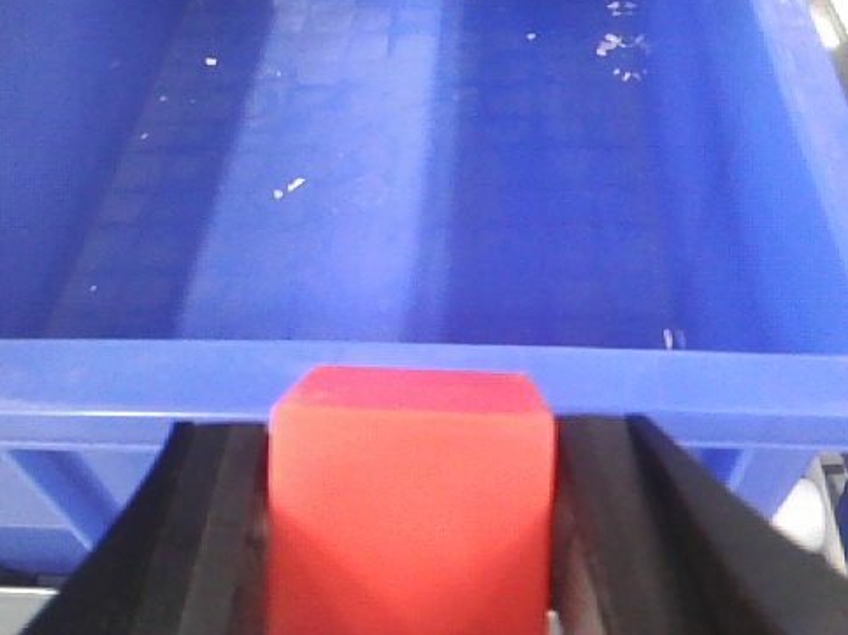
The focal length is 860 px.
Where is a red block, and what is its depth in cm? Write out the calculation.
Location: (411, 553)
Opposite edges: (268, 525), (551, 533)
Size in pixels = √((551 - 268)² + (533 - 525)²) = 283 px
Physical size ≈ 3.2 cm
Distance from the camera = focal length · physical size / size in pixels = 860 · 3.2 / 283 = 9.7 cm
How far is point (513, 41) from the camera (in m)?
0.584
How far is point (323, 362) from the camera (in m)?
0.214
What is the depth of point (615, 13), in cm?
59.6
